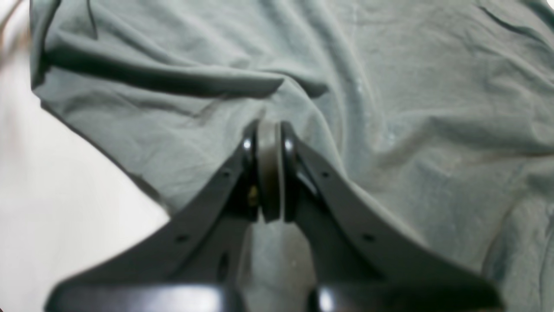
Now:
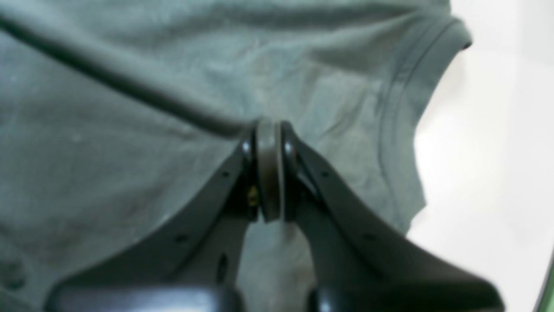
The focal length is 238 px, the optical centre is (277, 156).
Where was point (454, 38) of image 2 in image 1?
out of view
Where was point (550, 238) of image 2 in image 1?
out of view
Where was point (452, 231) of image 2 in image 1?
out of view
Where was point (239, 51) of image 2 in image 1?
[387, 149]
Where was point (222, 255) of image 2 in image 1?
on the gripper
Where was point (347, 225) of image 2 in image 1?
on the gripper
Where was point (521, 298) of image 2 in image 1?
out of view
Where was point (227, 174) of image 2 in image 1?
on the gripper
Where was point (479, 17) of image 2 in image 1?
out of view
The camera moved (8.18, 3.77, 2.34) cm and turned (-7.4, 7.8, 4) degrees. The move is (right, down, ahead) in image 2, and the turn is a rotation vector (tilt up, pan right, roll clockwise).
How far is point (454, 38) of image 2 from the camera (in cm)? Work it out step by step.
In image 1: out of view, so can't triangulate
Depth ≈ 17.4 cm
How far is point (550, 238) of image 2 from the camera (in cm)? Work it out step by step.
In image 1: out of view, so can't triangulate
Depth ≈ 18.5 cm
